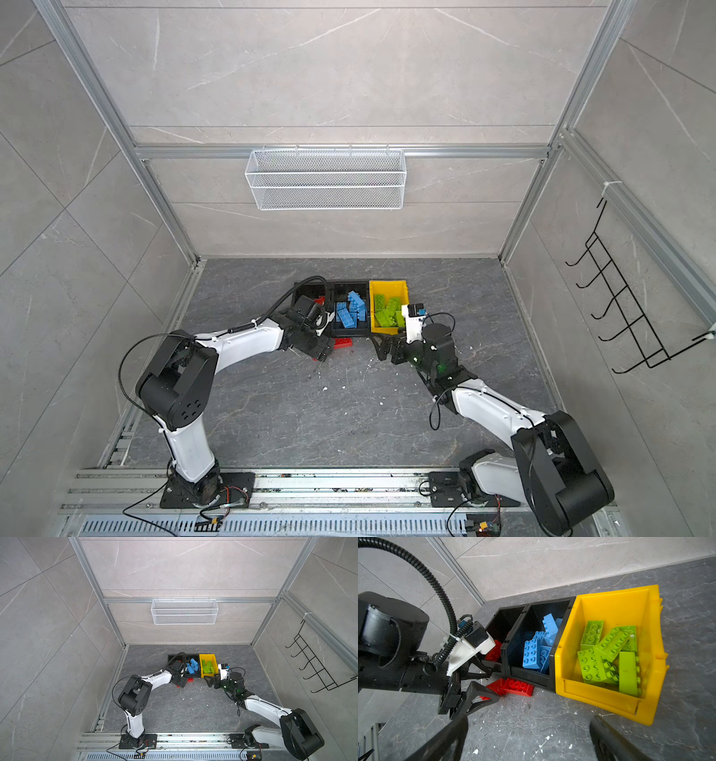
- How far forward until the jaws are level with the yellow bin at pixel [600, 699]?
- ~0.064 meters
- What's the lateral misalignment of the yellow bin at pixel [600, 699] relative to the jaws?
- Right by 0.102 meters
